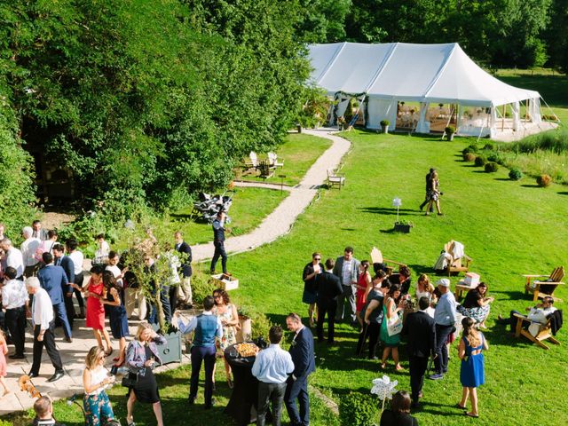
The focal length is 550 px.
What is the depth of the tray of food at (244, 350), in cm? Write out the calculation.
Edge pixels: (236, 350), (258, 348)
Real span ≈ 32.3 cm
Apparent span = √((258 − 236)² + (350 − 348)²) = 22 px
Depth = focal length × real span ÷ apparent span = 550 × 32.3 ÷ 22 = 807.5 cm
